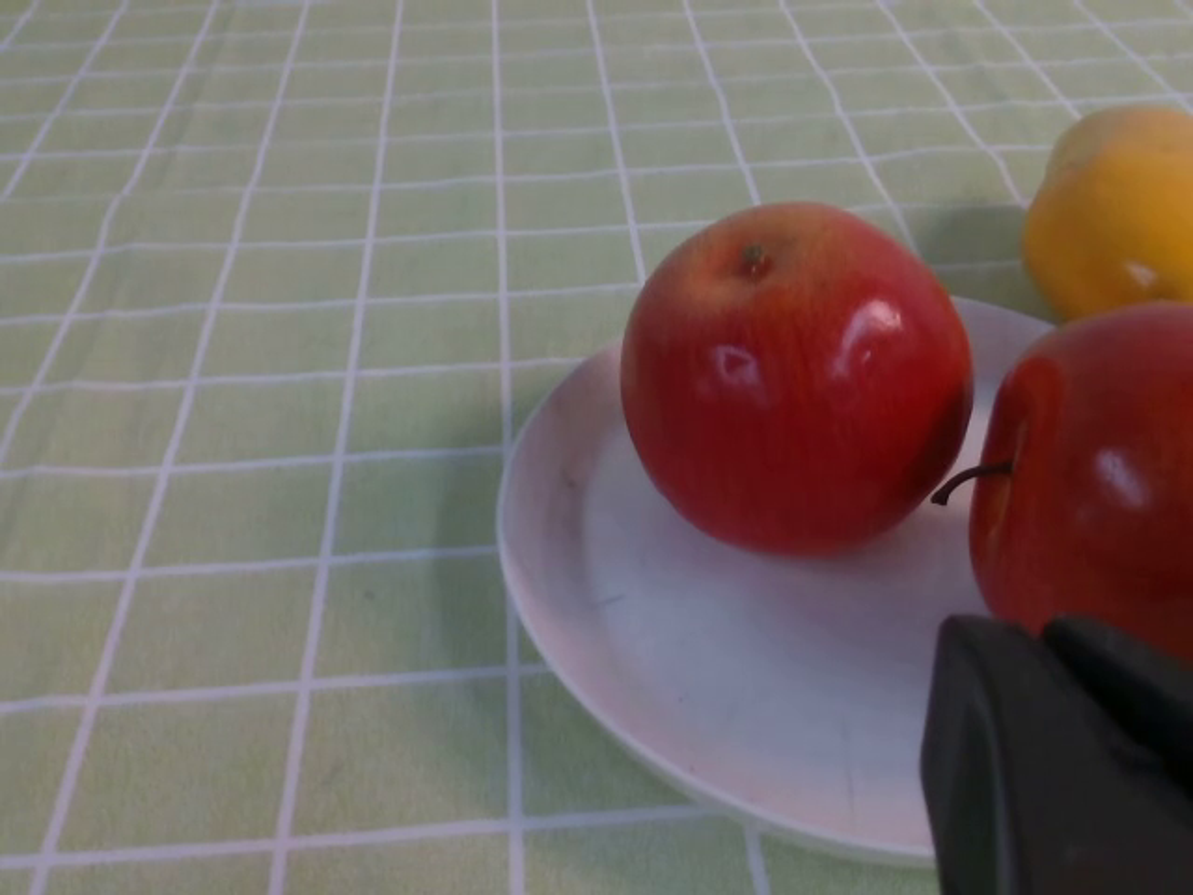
Operator: Determine the physical width of the apple at x=796, y=364. Use millimetres. Just the number.
Robot: 76
